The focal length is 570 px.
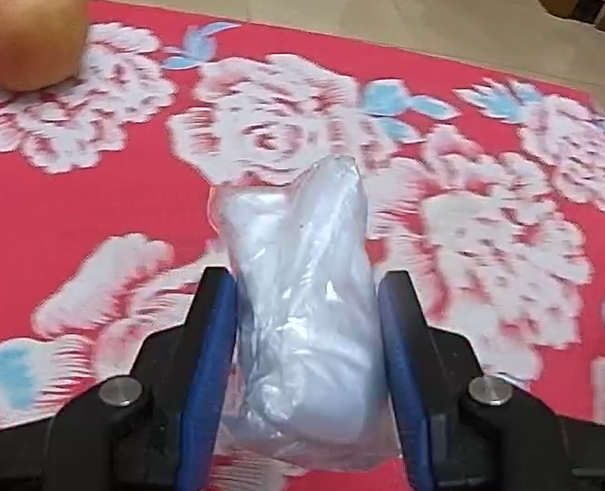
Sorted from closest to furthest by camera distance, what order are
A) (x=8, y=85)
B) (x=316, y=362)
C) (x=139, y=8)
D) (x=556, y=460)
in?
(x=556, y=460)
(x=316, y=362)
(x=8, y=85)
(x=139, y=8)

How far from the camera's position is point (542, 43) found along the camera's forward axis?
1818 mm

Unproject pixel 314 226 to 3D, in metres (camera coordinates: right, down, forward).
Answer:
(0.003, -0.004, 0.124)

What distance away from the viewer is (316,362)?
0.105m

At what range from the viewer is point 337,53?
1.245 ft

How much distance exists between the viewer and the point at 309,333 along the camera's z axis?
4.24 inches

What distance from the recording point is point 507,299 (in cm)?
28.4

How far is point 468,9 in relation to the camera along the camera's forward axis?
70.53 inches

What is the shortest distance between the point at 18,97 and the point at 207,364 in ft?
0.806

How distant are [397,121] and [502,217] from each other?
9.0 centimetres

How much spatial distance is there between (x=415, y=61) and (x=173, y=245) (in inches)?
9.93

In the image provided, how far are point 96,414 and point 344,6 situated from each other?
1647 mm

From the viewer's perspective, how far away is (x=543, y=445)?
6.9 cm

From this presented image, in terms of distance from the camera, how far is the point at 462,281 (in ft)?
0.929

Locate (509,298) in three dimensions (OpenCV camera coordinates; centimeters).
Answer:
(10.9, 3.1, 28.5)

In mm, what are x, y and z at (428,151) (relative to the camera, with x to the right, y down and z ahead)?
(78, -57, 341)

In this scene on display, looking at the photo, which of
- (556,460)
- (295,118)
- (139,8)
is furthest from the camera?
(139,8)

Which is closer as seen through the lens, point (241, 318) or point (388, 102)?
point (241, 318)

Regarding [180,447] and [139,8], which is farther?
[139,8]

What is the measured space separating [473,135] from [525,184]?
0.050 metres

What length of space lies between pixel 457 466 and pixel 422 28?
1712mm

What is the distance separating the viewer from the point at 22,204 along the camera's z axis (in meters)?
0.236

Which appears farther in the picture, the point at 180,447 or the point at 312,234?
the point at 312,234
